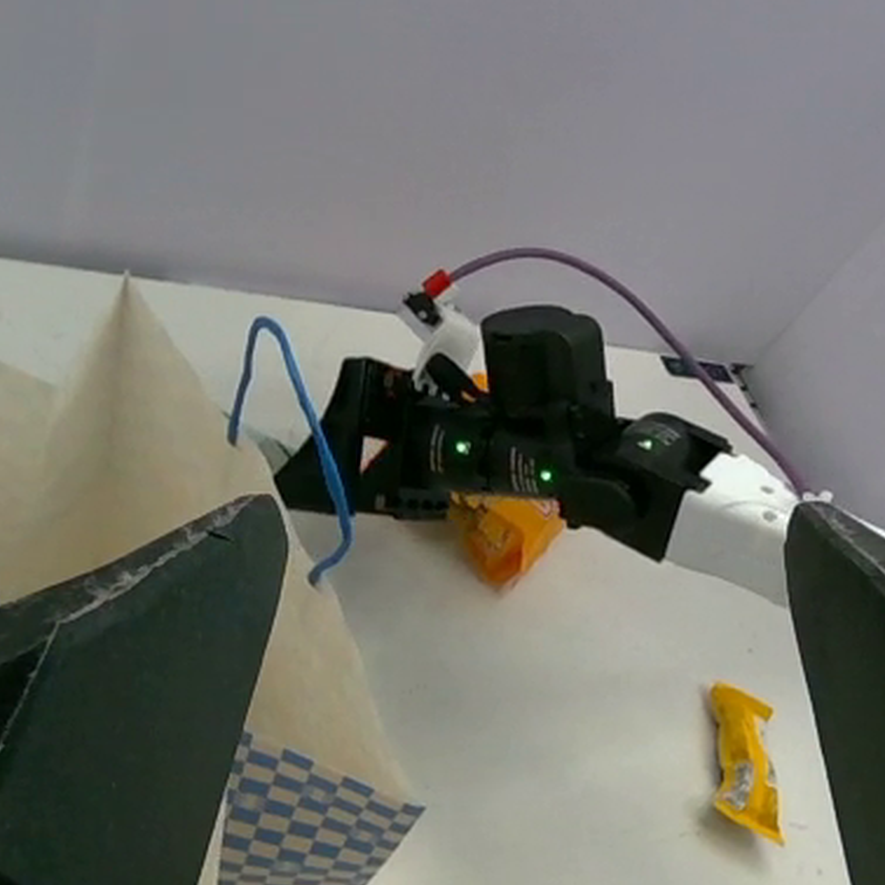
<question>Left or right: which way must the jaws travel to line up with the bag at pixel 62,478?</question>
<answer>Left.</answer>
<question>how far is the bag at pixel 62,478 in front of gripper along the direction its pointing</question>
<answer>17.4 cm.</answer>
